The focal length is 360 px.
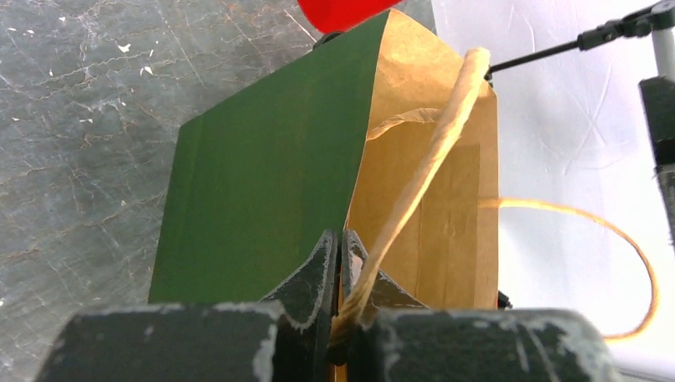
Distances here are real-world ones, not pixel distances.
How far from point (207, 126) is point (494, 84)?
61.5 cm

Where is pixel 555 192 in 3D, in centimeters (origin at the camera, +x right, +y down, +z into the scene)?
(42.1, 0.2, 68.5)

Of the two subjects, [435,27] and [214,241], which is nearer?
[214,241]

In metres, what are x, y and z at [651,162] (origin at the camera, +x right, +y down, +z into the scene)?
(0.515, -0.046, 0.579)

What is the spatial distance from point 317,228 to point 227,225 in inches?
3.87

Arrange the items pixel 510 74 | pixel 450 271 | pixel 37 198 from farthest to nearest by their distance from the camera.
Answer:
1. pixel 510 74
2. pixel 37 198
3. pixel 450 271

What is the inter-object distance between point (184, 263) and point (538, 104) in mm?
673

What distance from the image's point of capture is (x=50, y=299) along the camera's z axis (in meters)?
0.28

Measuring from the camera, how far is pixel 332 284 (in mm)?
93

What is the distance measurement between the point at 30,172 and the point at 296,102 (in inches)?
8.97

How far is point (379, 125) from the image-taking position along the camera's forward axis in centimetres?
25.6

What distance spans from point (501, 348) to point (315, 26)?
52.9cm

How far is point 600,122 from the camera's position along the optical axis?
24.22 inches

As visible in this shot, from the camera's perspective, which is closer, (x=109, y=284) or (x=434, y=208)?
(x=434, y=208)

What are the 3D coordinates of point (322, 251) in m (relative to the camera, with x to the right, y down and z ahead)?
(-0.005, 0.019, 0.116)

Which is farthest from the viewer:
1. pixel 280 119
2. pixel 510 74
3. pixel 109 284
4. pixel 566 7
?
pixel 510 74

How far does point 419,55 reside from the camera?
0.21 m

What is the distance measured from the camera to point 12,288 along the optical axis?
0.879ft

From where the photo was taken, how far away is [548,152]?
2.233ft

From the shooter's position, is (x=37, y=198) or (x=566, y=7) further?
(x=566, y=7)

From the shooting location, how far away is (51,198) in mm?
287

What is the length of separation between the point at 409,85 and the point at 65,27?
0.29 meters

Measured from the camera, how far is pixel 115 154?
321mm
